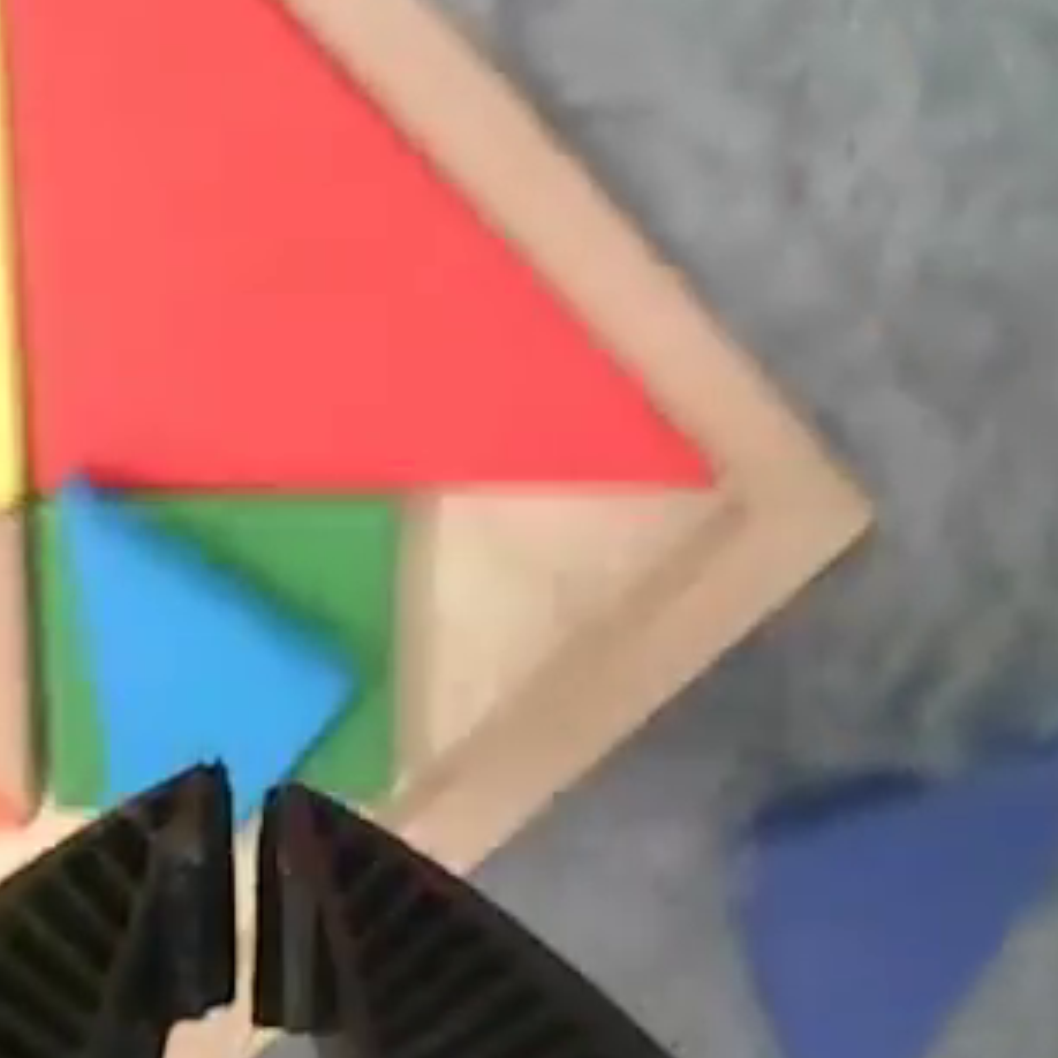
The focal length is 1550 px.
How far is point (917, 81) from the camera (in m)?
0.156
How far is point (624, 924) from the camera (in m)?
0.184
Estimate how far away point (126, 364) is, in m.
0.151
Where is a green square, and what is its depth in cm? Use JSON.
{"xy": [319, 554], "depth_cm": 15.7}
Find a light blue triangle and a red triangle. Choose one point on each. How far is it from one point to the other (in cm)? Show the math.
Light blue triangle: at (205, 672), depth: about 15.8 cm
Red triangle: at (267, 302), depth: about 15.0 cm
Difference in the image plane: about 3.7 cm
Depth difference = 15.8 - 15.0 = 0.8 cm
Total distance = sqrt(difference in the image plane^2 + depth difference^2) = sqrt(3.7^2 + 0.8^2) = 3.8 cm
